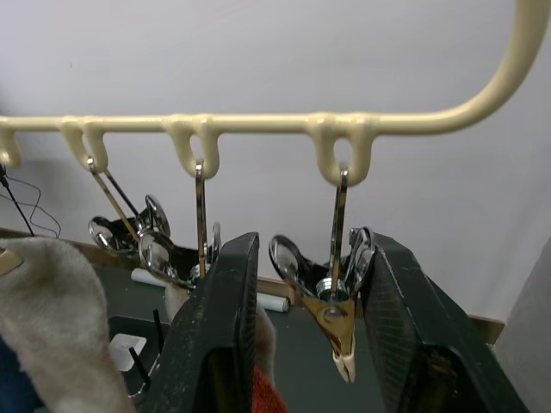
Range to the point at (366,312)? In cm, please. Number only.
9.0
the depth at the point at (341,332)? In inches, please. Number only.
4.2
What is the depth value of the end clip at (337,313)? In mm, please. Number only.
98
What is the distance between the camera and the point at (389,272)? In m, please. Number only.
0.076
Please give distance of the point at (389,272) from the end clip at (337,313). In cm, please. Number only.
2.9
